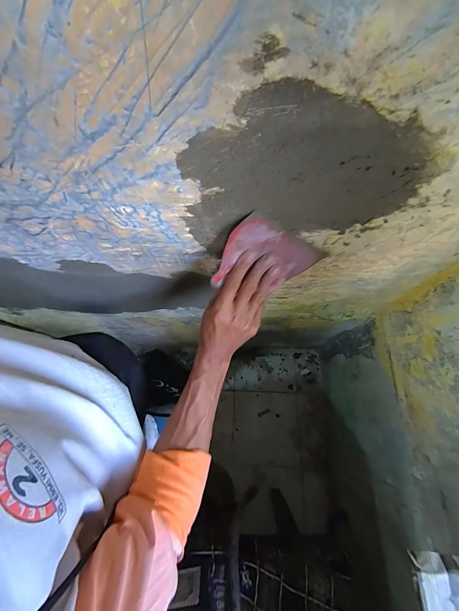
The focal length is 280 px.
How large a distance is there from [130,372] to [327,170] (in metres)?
0.45

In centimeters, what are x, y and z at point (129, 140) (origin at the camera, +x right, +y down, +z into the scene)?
(-9.4, -15.6, 23.9)

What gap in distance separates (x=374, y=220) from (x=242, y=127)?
0.23m

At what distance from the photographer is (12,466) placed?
0.22m

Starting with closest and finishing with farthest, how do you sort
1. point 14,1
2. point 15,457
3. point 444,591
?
point 14,1 → point 15,457 → point 444,591

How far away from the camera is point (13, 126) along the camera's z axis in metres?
0.23

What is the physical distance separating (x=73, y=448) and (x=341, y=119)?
0.40 metres

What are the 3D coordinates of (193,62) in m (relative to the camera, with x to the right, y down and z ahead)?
(-0.025, -0.172, 0.175)

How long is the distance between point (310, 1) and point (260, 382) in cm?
137.5

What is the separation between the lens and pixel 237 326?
0.42 metres

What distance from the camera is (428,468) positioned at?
2.050 feet

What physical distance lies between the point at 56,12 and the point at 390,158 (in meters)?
0.28

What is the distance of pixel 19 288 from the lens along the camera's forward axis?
0.62m

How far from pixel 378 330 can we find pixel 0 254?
89.9 centimetres

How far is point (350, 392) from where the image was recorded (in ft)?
3.33

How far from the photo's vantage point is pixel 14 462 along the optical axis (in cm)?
22.3

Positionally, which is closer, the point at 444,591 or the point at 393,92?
the point at 393,92

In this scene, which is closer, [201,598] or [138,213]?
[138,213]

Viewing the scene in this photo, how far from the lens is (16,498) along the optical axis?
0.21m

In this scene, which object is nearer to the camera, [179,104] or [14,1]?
[14,1]

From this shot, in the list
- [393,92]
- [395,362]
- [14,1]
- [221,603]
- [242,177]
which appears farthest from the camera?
[395,362]

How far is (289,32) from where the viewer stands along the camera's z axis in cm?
15.7

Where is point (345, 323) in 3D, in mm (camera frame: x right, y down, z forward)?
(375, 46, 907)
